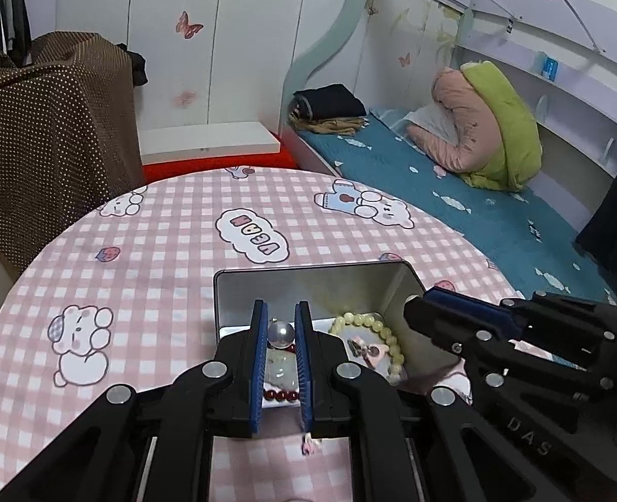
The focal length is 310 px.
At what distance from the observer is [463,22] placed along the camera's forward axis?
55.64 inches

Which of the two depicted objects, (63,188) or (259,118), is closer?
(63,188)

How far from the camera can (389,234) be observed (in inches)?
14.51

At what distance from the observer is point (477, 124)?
3.749 ft

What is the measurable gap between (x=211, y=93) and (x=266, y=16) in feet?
1.500

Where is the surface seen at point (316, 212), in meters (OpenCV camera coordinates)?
(0.010, -0.047, 0.377)

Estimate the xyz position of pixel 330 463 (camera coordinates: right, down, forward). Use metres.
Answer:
(0.018, 0.141, 0.170)

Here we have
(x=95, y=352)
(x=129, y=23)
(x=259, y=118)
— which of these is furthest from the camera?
(x=259, y=118)

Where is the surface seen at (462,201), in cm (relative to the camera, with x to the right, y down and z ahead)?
(61.7, -18.9, 111.4)

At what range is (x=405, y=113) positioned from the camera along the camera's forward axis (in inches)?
62.10

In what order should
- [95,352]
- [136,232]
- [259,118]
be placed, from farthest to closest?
[259,118], [136,232], [95,352]

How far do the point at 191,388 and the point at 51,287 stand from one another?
0.256m

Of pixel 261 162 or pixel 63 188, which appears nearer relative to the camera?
pixel 63 188

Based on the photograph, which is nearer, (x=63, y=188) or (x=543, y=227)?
(x=63, y=188)

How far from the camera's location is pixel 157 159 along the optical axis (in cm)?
109.4

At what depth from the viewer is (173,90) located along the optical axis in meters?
1.173

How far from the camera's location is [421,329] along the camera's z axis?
0.146 metres

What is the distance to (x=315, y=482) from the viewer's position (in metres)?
0.158

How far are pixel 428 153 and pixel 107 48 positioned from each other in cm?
141.3

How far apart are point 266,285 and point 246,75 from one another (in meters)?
1.385

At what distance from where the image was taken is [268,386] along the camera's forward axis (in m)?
0.202

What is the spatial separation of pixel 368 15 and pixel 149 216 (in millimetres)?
1599

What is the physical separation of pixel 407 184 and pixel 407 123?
0.571 meters
